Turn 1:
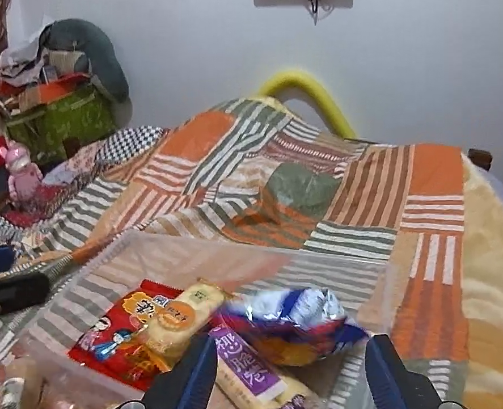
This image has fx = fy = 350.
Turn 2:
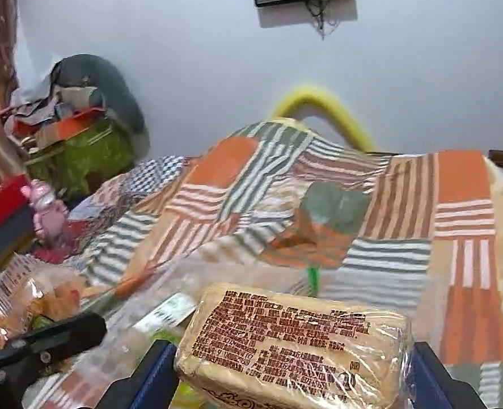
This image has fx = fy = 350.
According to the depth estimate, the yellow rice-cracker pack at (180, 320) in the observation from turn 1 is 25.1 cm from the camera.
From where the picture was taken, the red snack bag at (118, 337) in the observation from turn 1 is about 26.3 cm away.
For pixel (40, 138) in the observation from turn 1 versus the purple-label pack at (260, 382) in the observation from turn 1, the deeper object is pixel (40, 138) in the observation from turn 1.
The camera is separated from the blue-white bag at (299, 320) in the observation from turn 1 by 20.4 cm.
